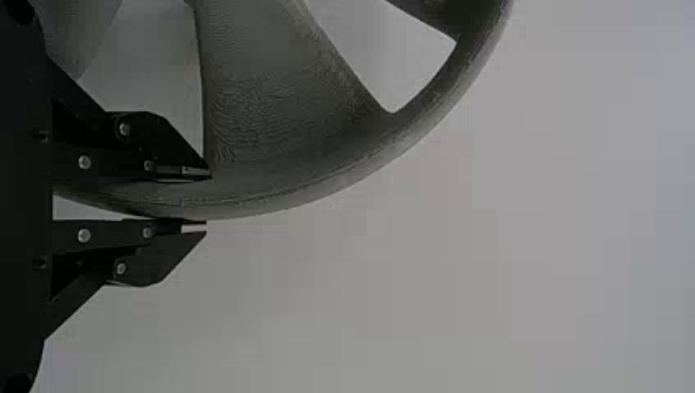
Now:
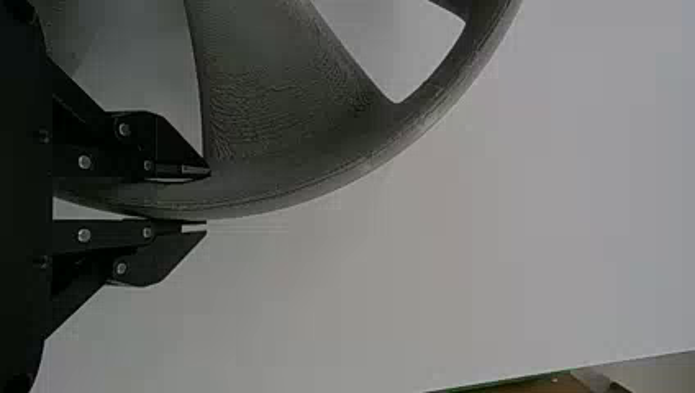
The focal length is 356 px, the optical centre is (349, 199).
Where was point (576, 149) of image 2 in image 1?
[564, 213]
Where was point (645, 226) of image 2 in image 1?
[636, 295]
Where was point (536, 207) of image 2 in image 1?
[527, 267]
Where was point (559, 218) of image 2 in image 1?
[550, 280]
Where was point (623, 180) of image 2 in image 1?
[612, 247]
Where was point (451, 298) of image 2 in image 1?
[439, 357]
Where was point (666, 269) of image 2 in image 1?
[662, 342]
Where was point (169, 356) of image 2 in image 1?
out of view
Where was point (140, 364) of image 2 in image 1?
out of view
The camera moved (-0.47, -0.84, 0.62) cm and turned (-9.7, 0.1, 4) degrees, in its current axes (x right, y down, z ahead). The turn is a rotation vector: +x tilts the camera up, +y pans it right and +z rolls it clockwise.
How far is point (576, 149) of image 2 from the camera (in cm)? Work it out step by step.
Same point in image 1: (564, 213)
Lens distortion: small
With the camera's turn undone = (564, 213) rotated by (9.7, -0.1, -4) degrees = (564, 137)
Parallax in x = 564 − 576 = -12 px
Pixels from centre = 564 − 349 = 215 px
Depth = (focal length × move right − pixels from centre × move ahead) / parallax = (356 × (-0.47) − 215 × 0.62) / (-12) = (-167.32 − 133.3) / (-12) = -300.62 / (-12) = 25.1 cm
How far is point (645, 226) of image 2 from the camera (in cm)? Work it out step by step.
Same point in image 1: (636, 295)
Lens distortion: small
With the camera's turn undone = (636, 295) rotated by (9.7, -0.1, -4) degrees = (631, 213)
Parallax in x = 631 − 645 = -14 px
Pixels from centre = 631 − 349 = 282 px
Depth = (focal length × move right − pixels from centre × move ahead) / parallax = (356 × (-0.47) − 282 × 0.62) / (-14) = (-167.32 − 174.84) / (-14) = -342.16 / (-14) = 24.4 cm
